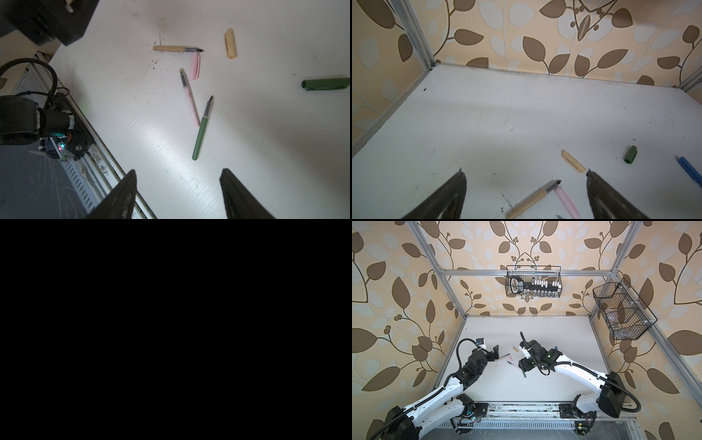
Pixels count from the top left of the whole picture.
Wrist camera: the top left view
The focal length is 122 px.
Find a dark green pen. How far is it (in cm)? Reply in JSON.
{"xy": [201, 132], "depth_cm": 23.8}
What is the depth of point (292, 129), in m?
0.206
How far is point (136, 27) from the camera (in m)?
0.330
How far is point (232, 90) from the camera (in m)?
0.241
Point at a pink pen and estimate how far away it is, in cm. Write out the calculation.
Location: (189, 100)
Edge pixels: (180, 68), (198, 126)
Span in the image = sqrt((198 - 180)**2 + (126 - 68)**2) = 61 px
Actual span ~ 12.3 cm
Depth = focal length * actual span / span in the image = 122 * 12.3 / 61 = 24.6 cm
